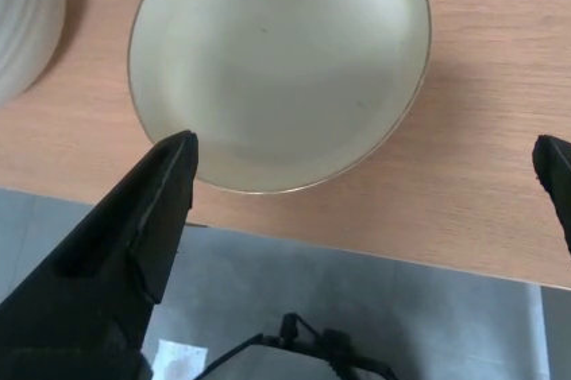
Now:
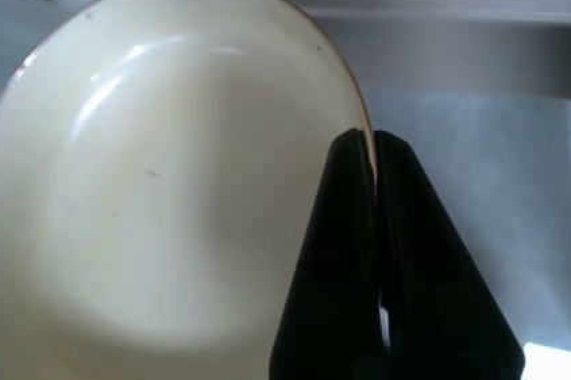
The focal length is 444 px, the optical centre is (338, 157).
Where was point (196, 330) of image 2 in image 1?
out of view
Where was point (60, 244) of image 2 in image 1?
out of view
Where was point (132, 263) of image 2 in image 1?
out of view
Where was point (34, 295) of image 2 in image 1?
out of view
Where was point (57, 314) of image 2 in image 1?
out of view
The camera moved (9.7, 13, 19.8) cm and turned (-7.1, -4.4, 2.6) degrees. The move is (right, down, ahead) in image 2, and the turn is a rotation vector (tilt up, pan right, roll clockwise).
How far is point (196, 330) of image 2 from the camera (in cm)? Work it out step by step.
In image 1: out of view, so can't triangulate
Depth ≈ 15.8 cm
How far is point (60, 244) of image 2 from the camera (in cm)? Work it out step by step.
In image 1: out of view, so can't triangulate
Depth ≈ 16.4 cm
